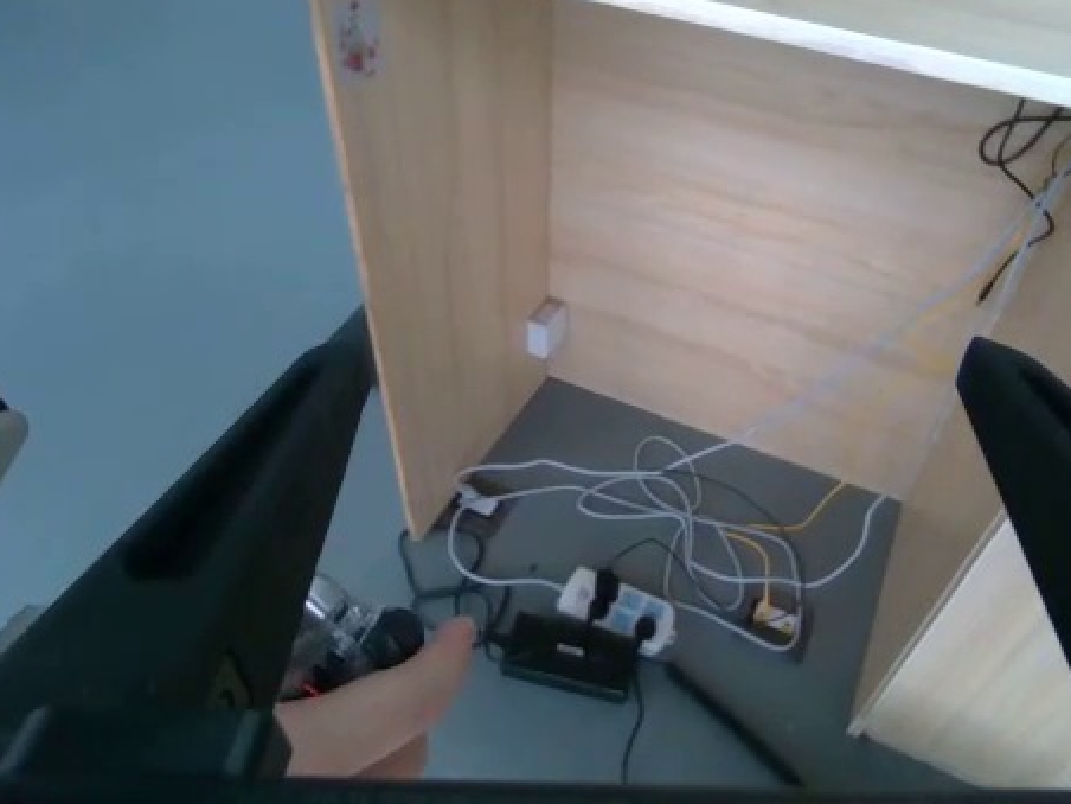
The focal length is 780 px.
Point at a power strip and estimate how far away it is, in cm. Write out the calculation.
Location: (619, 601)
Edges: (565, 583), (676, 637)
Span in the image = √((676 - 565)² + (637 - 583)²) = 123 px
Real span ≈ 18.1 cm
Distance from the camera = focal length × real span / span in the image = 780 × 18.1 / 123 = 114.8 cm
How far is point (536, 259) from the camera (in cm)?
126.9
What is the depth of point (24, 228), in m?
1.747
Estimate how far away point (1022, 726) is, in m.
0.901
